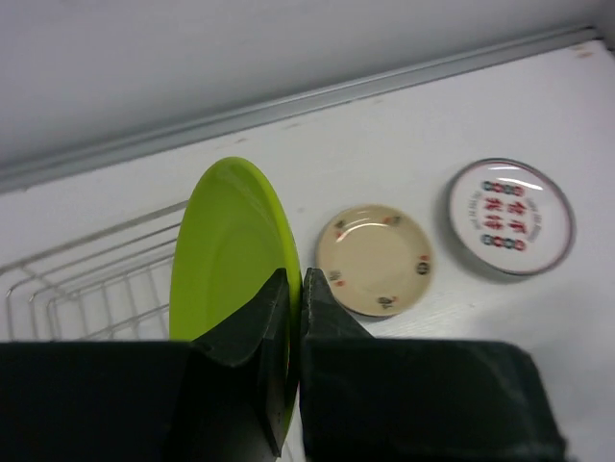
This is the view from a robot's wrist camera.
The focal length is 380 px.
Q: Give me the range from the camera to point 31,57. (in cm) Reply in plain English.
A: The z-distance from the camera to point 31,57 is 46.3 centimeters.
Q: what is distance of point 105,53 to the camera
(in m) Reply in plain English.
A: Point 105,53 lies at roughly 0.486 meters from the camera.
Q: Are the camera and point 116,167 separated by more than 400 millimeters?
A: yes
